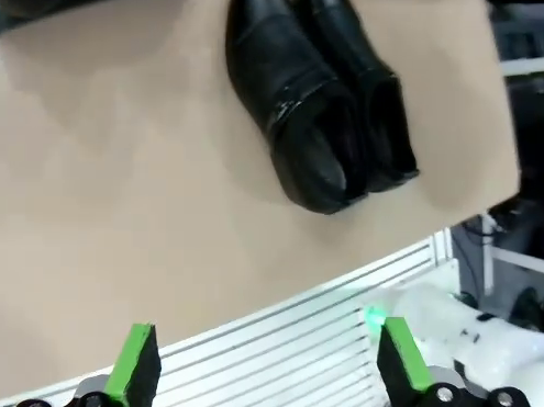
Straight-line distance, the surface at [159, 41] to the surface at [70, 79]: 10.0 cm.
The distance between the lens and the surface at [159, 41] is 38.3 cm.
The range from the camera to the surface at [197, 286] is 42.1 cm.
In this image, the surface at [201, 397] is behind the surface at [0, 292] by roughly 24.4 cm.
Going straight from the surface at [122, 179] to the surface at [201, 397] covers 39.3 cm.
